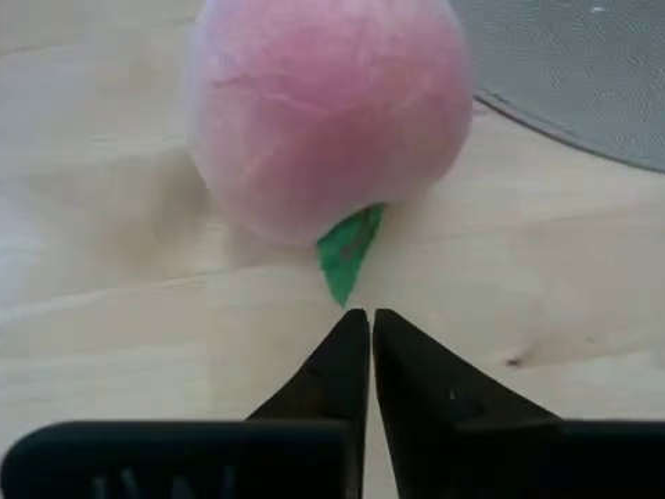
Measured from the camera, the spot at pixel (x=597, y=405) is 0.158 m away.
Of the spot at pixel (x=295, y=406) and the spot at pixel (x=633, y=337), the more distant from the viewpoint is the spot at pixel (x=633, y=337).
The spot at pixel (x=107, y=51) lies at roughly 0.177 m from the camera.
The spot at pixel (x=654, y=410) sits 0.158 m from the camera.
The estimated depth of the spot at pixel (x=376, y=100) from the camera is 0.113 m.
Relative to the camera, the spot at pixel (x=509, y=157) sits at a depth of 0.166 m.
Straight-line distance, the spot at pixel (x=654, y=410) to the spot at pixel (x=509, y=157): 0.103 m.
